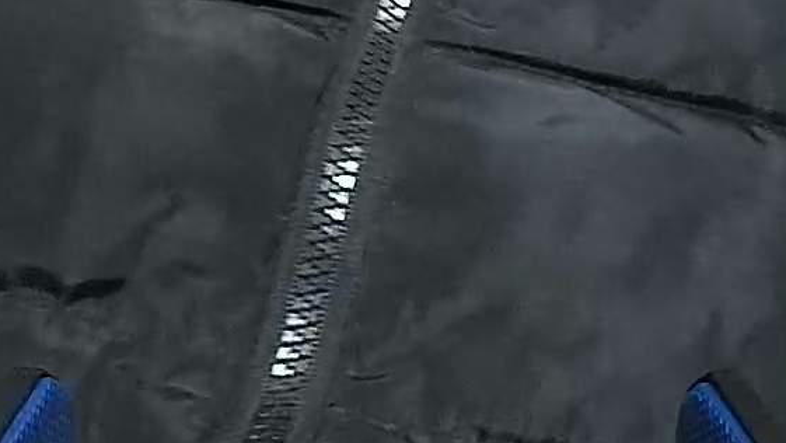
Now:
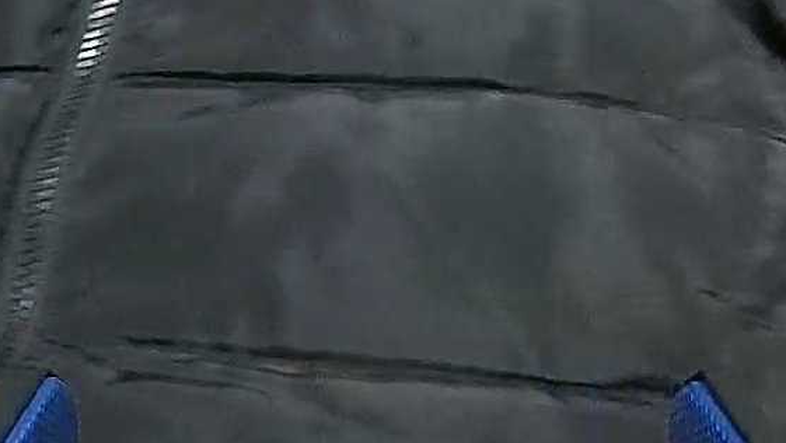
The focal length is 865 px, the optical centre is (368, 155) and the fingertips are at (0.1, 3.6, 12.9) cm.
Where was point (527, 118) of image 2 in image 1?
out of view
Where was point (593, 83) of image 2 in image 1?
out of view
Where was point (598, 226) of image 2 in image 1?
out of view
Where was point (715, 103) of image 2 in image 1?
out of view
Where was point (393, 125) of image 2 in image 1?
[767, 175]
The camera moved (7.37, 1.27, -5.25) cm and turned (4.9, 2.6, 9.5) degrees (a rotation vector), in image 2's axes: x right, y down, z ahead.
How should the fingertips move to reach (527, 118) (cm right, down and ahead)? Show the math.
In image 1: out of view, so can't triangulate
Depth ≈ 21.7 cm
Right of the camera = (x − centre x) × depth ÷ focal length = (527 − 368) × 21.7 ÷ 865 = 4.0 cm
Down from the camera = (y − centre y) × depth ÷ focal length = (118 − 155) × 21.7 ÷ 865 = -0.9 cm
Offset = (right, down, depth) − fingertips = (4.0, -0.9, 21.7) − (0.1, 3.6, 12.9) = (3.9, -4.5, 8.8) cm
Is that point where the fingertips would close? no
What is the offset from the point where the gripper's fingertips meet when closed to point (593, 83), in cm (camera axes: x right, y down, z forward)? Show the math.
In image 1: out of view, so can't triangulate
Depth ≈ 22.3 cm
Right of the camera ≈ 6.0 cm
Down from the camera ≈ -1.9 cm
Offset = (right, down, depth) − fingertips = (6.0, -1.9, 22.3) − (0.1, 3.6, 12.9) = (5.9, -5.5, 9.4) cm
Is that point where the fingertips would close? no
